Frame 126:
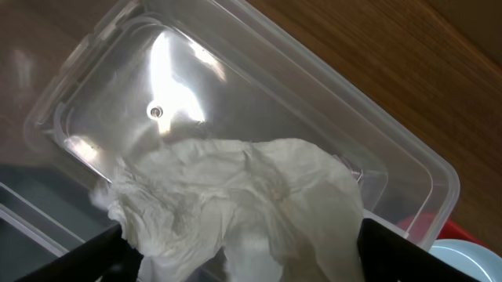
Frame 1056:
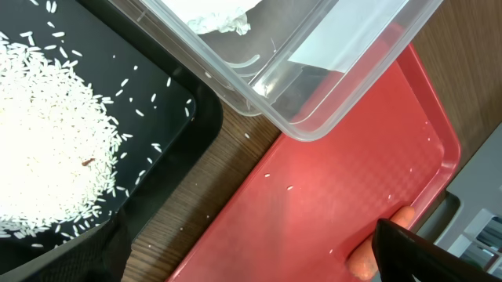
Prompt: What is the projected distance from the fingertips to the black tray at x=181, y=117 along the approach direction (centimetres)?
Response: 12.3 cm

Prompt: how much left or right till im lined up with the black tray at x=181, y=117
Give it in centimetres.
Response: 5.6 cm left

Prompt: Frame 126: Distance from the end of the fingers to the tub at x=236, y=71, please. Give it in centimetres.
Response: 19.6 cm

